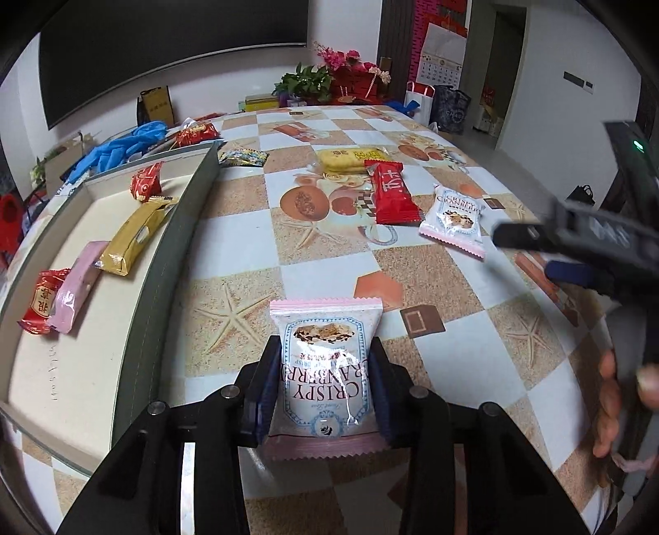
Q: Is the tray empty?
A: no, it holds packets
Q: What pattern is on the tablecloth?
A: checks with starfish and shells
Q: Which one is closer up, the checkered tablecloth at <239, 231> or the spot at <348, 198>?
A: the checkered tablecloth at <239, 231>
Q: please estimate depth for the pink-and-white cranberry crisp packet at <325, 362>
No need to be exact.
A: 4 inches
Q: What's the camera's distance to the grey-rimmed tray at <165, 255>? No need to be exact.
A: 5 inches
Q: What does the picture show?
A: A black gripper is at a white and pink snack packet on a patterned table, with more packets on the table and in a tray.
